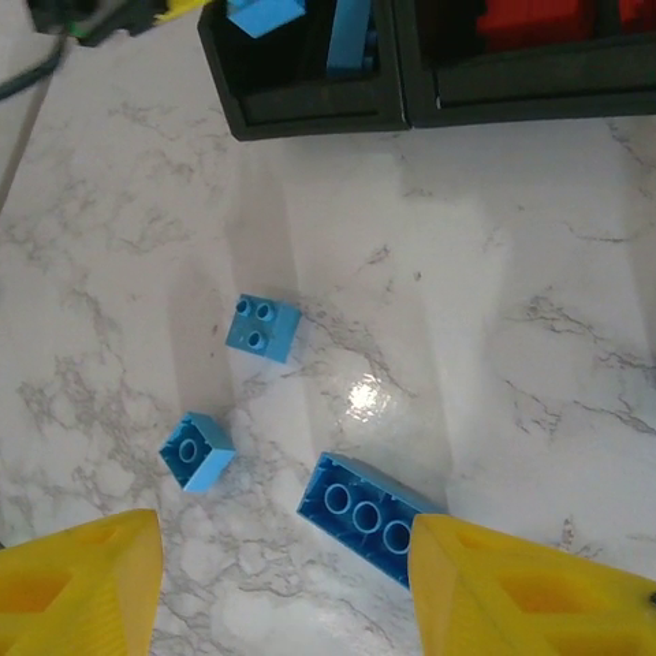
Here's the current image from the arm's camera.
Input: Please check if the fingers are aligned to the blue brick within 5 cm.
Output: No.
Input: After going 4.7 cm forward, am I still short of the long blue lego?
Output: Yes.
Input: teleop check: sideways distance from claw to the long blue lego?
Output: 3.8 cm right.
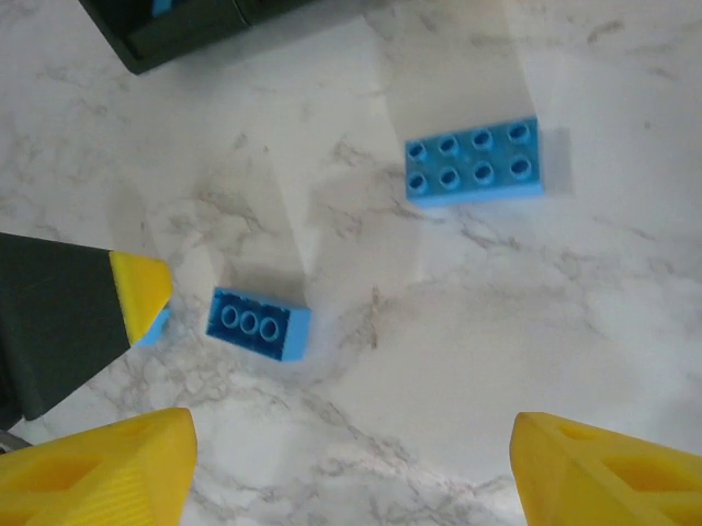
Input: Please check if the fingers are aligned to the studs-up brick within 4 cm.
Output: No.
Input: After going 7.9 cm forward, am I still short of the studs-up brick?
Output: Yes.
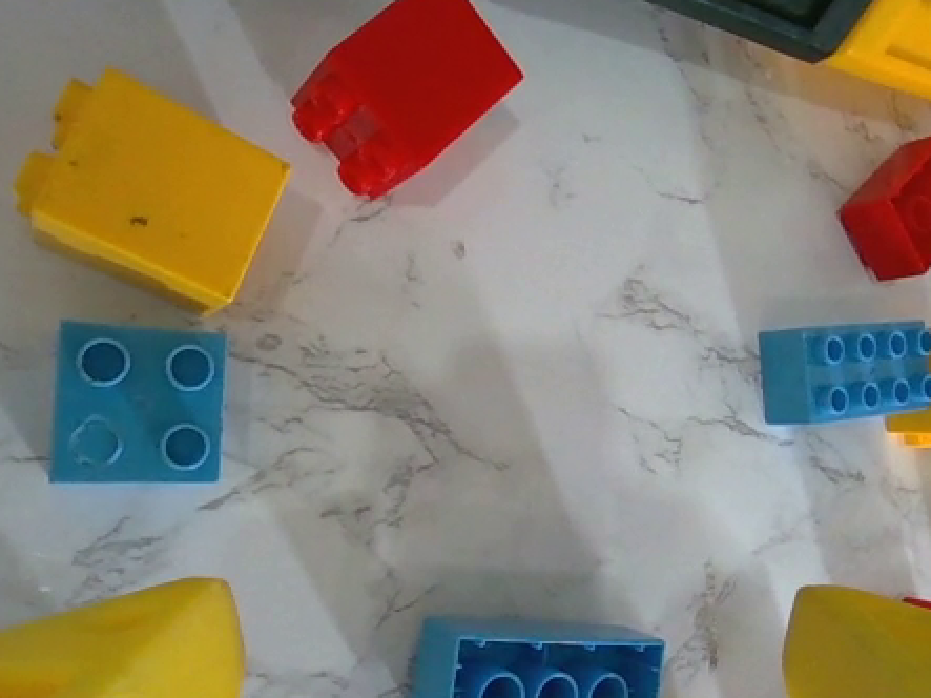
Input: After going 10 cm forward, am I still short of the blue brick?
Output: No.
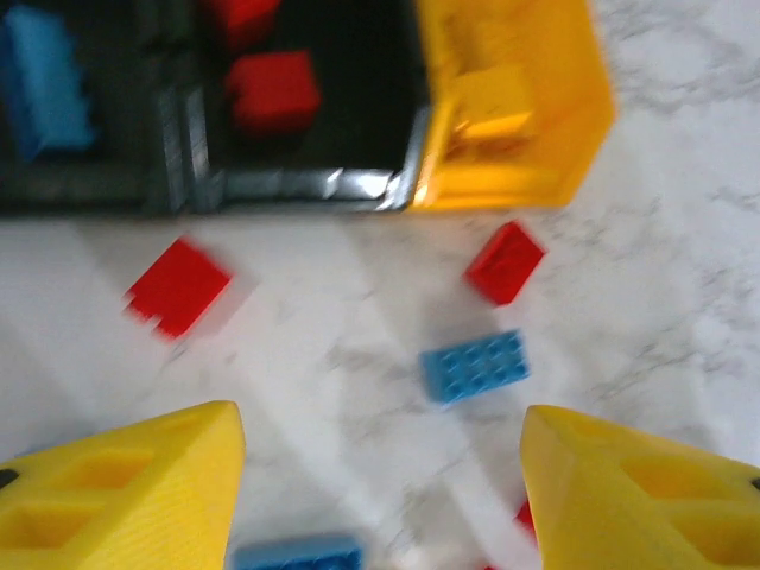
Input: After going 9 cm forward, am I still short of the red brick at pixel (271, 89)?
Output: Yes.
